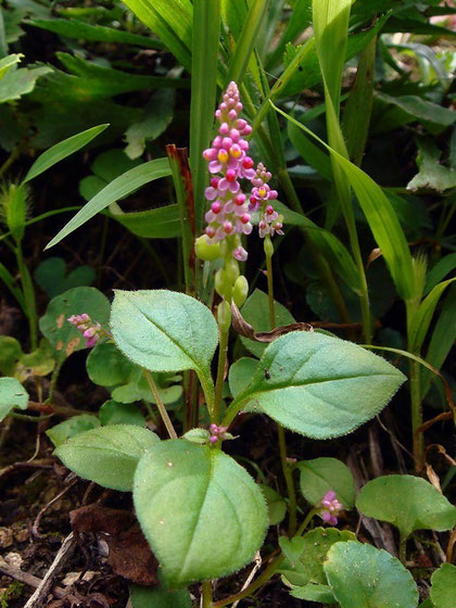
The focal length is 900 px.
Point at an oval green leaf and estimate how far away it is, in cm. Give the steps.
Location: (319, 384)
Edge pixels: (250, 384), (400, 384)
Span in the image = 400 - 250 = 150 px
Physical span ≈ 2.8 cm
Depth = focal length · physical span / span in the image = 900 · 2.8 / 150 = 16.8 cm
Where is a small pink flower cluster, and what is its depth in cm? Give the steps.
Location: (231, 174)
Edge pixels: (229, 85), (242, 258)
Span in the image = √((242 - 229)² + (258 - 85)²) = 173 px
Physical span ≈ 3.1 cm
Depth = focal length · physical span / span in the image = 900 · 3.1 / 173 = 16.1 cm
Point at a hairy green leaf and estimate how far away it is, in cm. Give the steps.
Location: (201, 510)
Edge pixels: (157, 444), (233, 571)
Span in the image = √((233 - 157)² + (571 - 444)²) = 148 px
Physical span ≈ 2.5 cm
Depth = focal length · physical span / span in the image = 900 · 2.5 / 148 = 15.2 cm
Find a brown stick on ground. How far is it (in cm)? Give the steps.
Location: (52, 573)
Edge pixels: (32, 607), (72, 532)
Span in the image = √((72 - 32)² + (607 - 532)²) = 85 px
Physical span ≈ 1.8 cm
Depth = focal length · physical span / span in the image = 900 · 1.8 / 85 = 19.1 cm
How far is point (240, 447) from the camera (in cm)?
22.7
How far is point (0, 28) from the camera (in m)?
0.251
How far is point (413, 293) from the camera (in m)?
0.211
